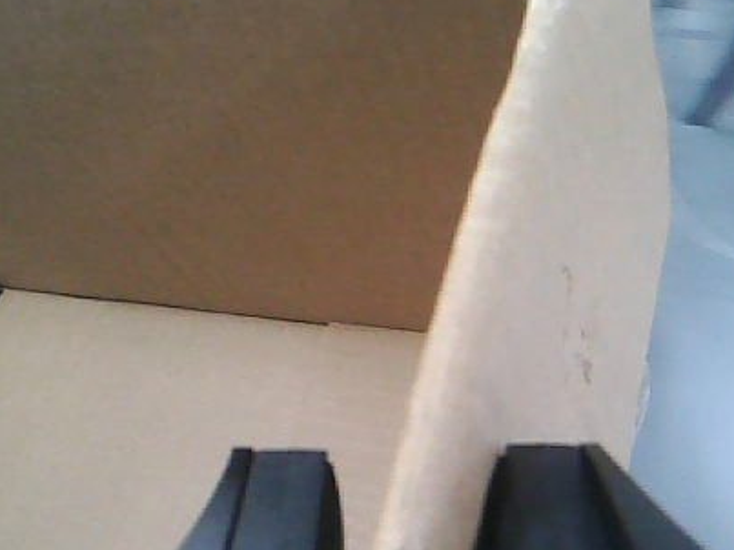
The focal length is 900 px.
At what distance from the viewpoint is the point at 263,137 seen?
29.1 centimetres

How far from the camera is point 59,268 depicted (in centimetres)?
38.4

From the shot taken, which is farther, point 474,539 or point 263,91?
point 263,91

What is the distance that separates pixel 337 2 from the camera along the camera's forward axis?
0.790 feet

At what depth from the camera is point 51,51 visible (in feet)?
0.907

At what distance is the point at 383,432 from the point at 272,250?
8.4 cm

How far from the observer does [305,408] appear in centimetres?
36.6

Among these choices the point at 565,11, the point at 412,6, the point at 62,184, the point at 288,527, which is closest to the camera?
the point at 288,527

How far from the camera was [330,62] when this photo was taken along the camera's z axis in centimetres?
25.9

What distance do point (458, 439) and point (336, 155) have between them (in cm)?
19.9

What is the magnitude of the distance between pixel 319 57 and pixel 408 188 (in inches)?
2.32

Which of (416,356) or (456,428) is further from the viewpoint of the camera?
(416,356)

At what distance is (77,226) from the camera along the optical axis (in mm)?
354

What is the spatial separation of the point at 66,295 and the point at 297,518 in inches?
13.64

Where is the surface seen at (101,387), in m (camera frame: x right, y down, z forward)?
(-0.115, 0.049, 0.397)

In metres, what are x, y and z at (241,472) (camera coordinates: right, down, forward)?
(-0.014, 0.023, 0.104)

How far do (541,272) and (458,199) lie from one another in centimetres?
16.2

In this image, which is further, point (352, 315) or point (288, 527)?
point (352, 315)

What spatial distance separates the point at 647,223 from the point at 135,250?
0.205 metres

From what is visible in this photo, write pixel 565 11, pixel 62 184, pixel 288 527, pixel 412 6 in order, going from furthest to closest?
pixel 62 184 → pixel 412 6 → pixel 565 11 → pixel 288 527

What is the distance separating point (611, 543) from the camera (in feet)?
0.300

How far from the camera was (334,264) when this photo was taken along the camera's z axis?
13.17 inches

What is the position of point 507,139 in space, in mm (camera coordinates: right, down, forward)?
(20, -19, 126)
